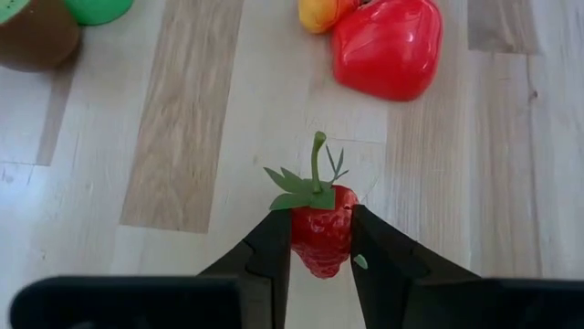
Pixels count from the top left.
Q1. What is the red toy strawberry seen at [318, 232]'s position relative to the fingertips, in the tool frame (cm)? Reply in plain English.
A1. To get to the red toy strawberry seen at [318, 232]: 0.2cm to the left, 0.0cm down and 1.1cm back.

